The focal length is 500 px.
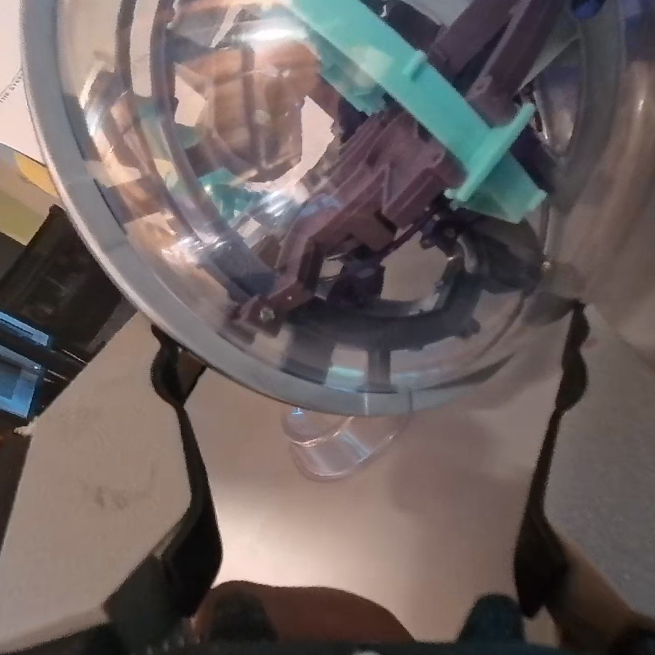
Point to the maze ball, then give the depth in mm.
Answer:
(344, 80), 83 mm

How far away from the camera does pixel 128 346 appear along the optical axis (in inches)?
4.34

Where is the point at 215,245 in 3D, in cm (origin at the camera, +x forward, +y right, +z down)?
(9.5, -2.0, -1.5)

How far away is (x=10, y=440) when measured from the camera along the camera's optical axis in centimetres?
8.9

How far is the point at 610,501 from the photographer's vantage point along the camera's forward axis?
68 mm

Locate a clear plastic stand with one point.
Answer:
[337,445]

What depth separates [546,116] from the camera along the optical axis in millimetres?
90

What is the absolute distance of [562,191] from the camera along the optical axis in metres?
0.093

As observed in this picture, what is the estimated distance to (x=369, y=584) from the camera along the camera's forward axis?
20.9 cm

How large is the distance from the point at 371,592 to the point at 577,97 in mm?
195

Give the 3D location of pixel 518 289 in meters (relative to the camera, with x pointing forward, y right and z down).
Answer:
(0.100, 0.040, -0.008)

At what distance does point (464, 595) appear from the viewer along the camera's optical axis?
6.80 inches

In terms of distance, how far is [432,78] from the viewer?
8.0cm
